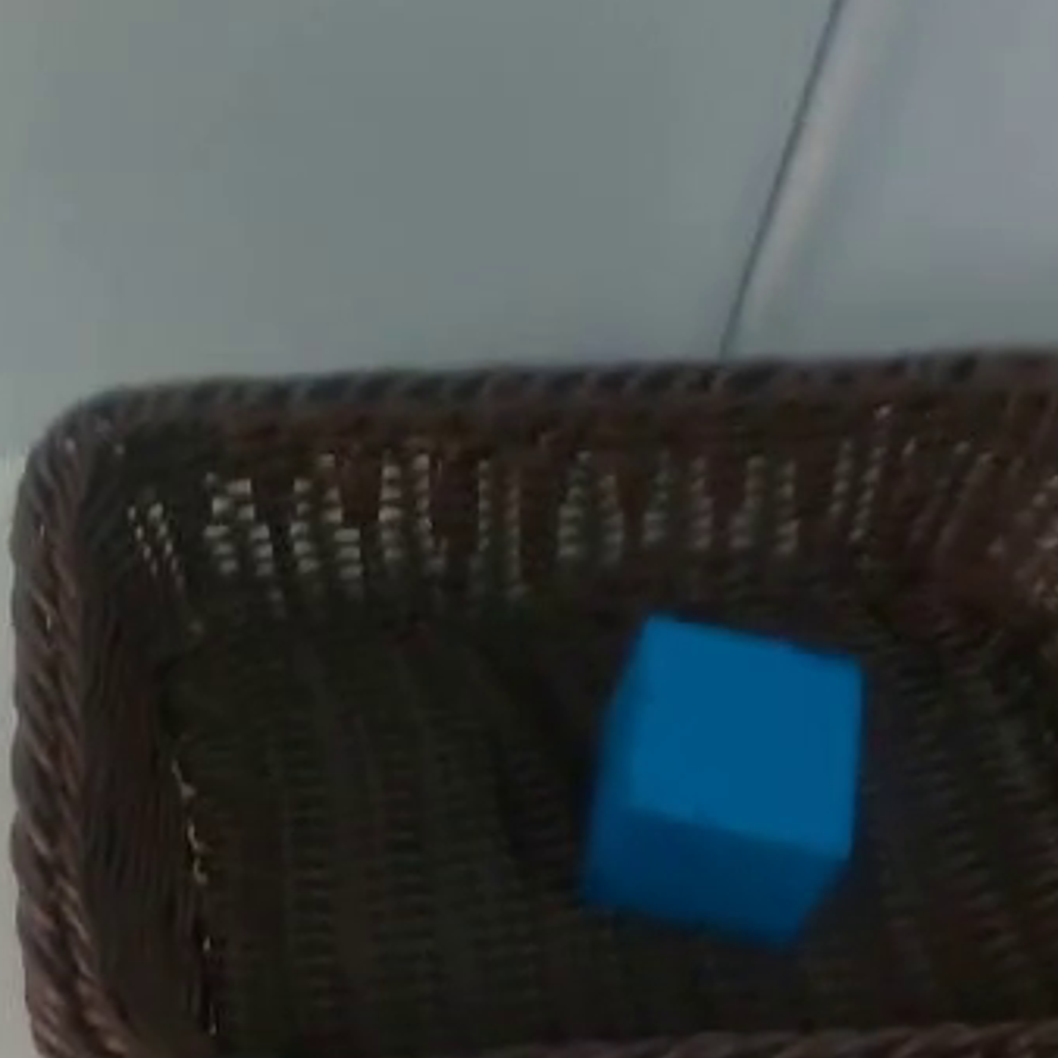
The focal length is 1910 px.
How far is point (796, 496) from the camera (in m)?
0.496
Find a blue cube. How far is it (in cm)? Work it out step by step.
Pixel: (724, 777)
Opposite edges: (698, 926), (761, 635)
Span in the image = √((761 - 698)² + (926 - 635)²) = 298 px
True span ≈ 6.8 cm
Distance = focal length × true span / span in the image = 1910 × 6.8 / 298 = 43.6 cm
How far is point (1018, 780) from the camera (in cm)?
48.4
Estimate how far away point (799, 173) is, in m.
0.532
